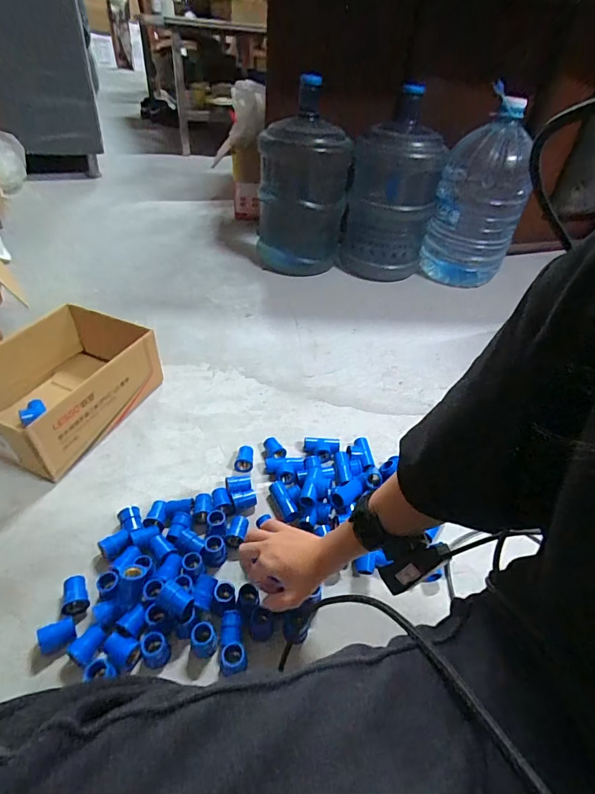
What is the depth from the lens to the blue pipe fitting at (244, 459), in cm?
72.3
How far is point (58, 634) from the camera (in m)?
0.493
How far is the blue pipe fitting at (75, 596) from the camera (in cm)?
53.9
